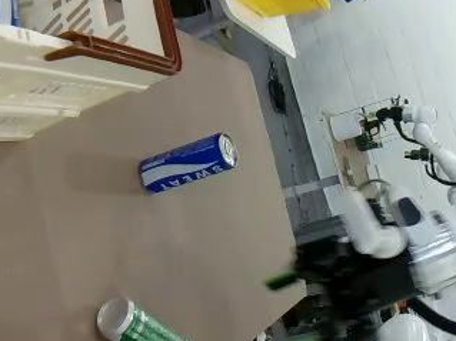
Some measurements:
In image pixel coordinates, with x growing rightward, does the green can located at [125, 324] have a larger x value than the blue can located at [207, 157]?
no
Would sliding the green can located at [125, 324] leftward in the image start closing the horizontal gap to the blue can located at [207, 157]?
no
